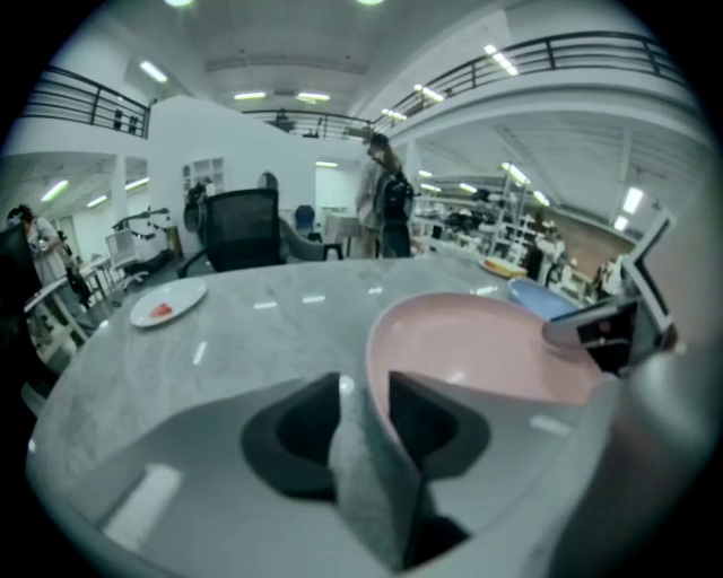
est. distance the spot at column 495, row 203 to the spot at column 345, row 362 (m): 2.538
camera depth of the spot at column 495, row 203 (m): 1.677
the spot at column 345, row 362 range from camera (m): 0.161
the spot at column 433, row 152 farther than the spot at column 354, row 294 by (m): 3.203
